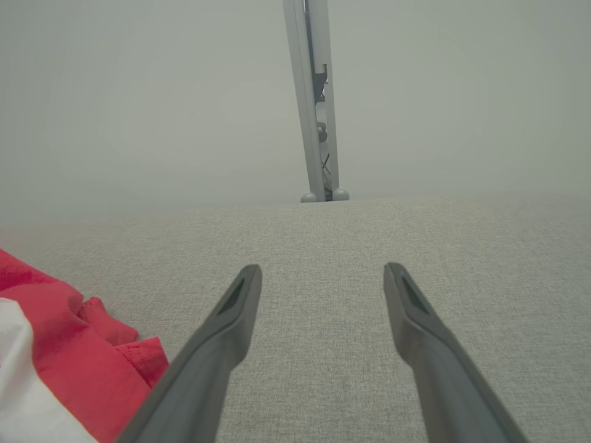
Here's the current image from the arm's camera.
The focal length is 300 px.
From this vantage point, how far off is the spot at pixel column 490, row 290? I need it in cm. Number only. Answer: 23.1
distance from camera to the spot at pixel column 133, row 63? I need it in cm. Number only. Answer: 62.5
If you measured straight from the spot at pixel column 569, row 378 to the spot at pixel column 551, row 114 with a ruler, what would you get? I need it in cm. Number only. Answer: 63.0
Can you tell how far the spot at pixel column 439, row 258 is from the camera? I need it in cm. Number only. Answer: 27.3
